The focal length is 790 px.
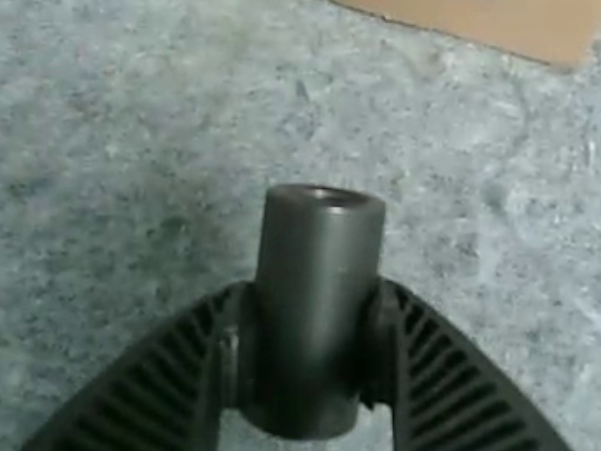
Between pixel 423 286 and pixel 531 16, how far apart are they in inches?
3.65

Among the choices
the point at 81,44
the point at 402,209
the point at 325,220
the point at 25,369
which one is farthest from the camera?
the point at 81,44

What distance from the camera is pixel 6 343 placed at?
7.84 inches

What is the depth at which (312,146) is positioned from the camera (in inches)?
9.08

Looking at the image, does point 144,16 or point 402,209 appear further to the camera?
point 144,16

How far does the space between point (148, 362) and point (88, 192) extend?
122mm

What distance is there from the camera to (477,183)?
0.747ft

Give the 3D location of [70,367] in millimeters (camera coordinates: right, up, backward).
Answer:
(-55, -34, -197)

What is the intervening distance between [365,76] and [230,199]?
2.39 inches

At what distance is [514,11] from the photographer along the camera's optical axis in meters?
0.236

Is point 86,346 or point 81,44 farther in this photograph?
point 81,44

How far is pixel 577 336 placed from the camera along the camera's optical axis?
0.207m

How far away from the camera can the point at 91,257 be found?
8.29 inches

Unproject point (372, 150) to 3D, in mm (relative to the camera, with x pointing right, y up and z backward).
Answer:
(21, 22, -231)

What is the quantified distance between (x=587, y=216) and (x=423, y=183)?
4.8cm

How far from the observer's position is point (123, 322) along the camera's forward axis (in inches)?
7.98

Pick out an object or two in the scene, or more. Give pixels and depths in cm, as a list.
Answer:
- sleeve [316, 262]: 12.0 cm

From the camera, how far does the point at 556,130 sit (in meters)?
0.238
